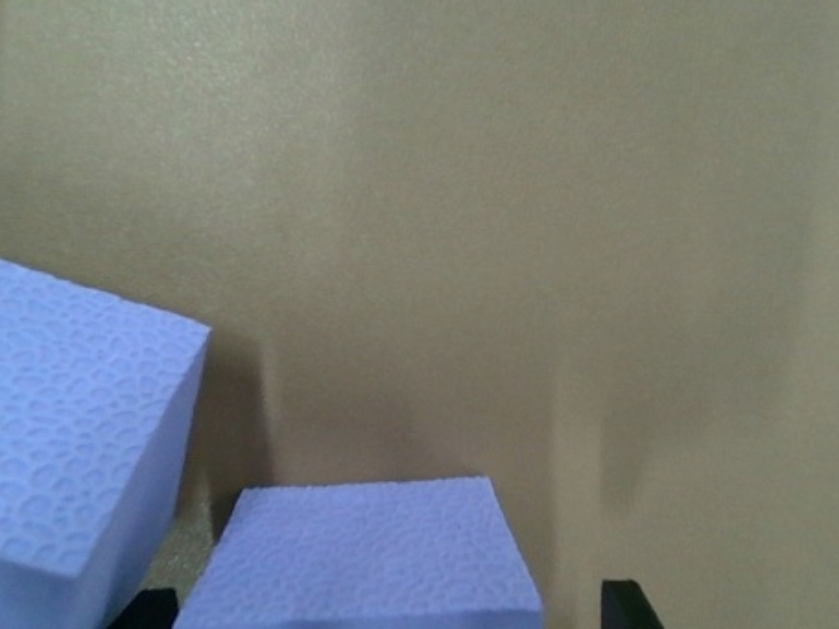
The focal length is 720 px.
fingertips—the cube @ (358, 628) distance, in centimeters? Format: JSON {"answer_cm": 5.2}
